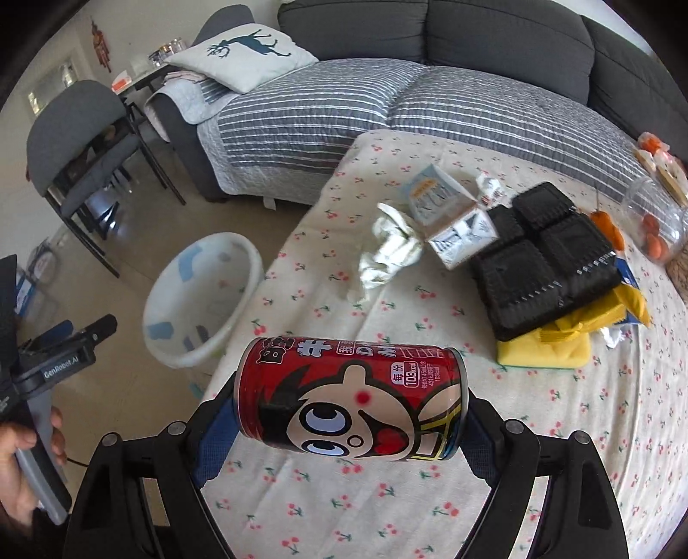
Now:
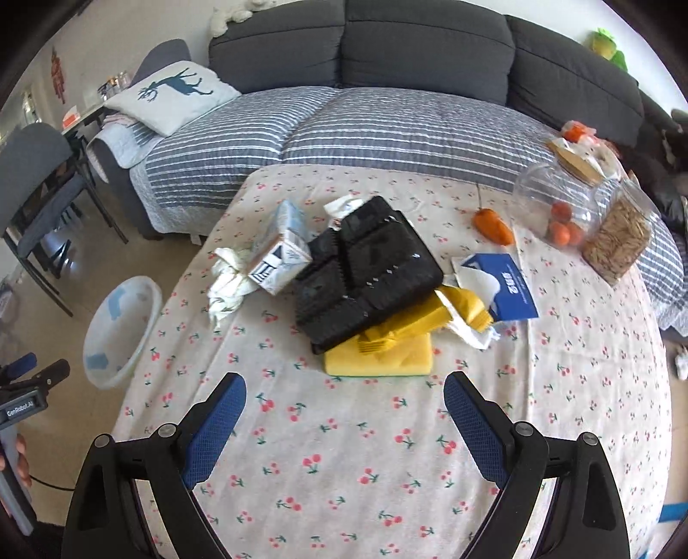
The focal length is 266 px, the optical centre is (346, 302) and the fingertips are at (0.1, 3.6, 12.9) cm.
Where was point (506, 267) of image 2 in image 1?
[626, 272]
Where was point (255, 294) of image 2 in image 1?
[414, 265]
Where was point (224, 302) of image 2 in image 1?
[382, 270]
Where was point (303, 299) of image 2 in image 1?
[495, 278]
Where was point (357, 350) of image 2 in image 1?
[538, 339]
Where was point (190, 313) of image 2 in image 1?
[312, 279]
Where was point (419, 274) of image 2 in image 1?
[610, 270]
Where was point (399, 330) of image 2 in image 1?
[588, 322]
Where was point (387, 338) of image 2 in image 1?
[575, 329]
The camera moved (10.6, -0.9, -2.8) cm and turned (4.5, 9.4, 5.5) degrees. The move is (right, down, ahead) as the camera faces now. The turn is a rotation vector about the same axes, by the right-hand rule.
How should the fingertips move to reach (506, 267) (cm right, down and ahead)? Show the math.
Same point in image 1: (626, 272)
Lens distortion: too large to triangulate
Depth by eye: about 24.8 cm
Right of the camera: about 17.4 cm
Down from the camera: about -3.8 cm
From the fingertips = (right, down, depth) - fingertips = (17.4, -3.8, 24.8) - (0.1, 3.6, 12.9) = (17.3, -7.4, 11.9) cm
Between the fingers? no
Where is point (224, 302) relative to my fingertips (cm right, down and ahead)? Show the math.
Same point in image 1: (382, 270)
Lens distortion: too large to triangulate
Depth by eye: about 23.7 cm
Right of the camera: about -11.7 cm
Down from the camera: about 0.0 cm
From the fingertips = (right, down, depth) - fingertips = (-11.7, 0.0, 23.7) - (0.1, 3.6, 12.9) = (-11.8, -3.6, 10.8) cm
Between the fingers? no
